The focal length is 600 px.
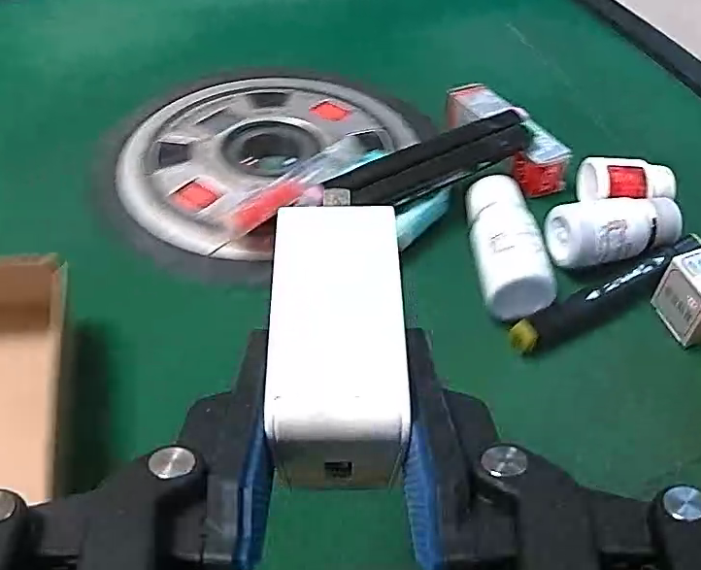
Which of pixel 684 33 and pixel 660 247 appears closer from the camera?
pixel 660 247

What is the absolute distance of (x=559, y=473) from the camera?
79 mm

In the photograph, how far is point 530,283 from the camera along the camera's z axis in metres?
0.265

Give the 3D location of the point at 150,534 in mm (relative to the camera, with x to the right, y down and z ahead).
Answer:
(-25, 32, 67)

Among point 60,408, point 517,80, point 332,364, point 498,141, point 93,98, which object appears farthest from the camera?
point 517,80

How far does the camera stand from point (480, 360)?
26.8cm

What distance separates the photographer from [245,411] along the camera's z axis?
95mm

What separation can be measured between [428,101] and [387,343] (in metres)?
0.360

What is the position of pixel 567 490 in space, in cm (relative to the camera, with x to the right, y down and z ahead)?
(2.9, 2.9, 7.5)

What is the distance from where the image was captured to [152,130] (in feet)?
1.247

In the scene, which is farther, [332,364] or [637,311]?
[637,311]

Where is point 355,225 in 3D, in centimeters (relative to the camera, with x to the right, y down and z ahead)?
(0.1, -1.2, 12.1)

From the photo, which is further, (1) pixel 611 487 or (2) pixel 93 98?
(2) pixel 93 98

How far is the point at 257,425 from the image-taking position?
0.092 m

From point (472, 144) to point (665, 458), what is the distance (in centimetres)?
19.9

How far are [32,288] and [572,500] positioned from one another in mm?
243

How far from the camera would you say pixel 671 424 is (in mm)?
243

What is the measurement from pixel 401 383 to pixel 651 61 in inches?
22.31

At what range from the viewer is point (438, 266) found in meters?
0.309

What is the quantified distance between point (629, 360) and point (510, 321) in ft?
0.210

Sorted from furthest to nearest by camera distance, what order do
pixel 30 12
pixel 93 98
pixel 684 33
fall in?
pixel 684 33 → pixel 30 12 → pixel 93 98

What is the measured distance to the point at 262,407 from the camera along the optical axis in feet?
0.317

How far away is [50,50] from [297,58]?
235 millimetres
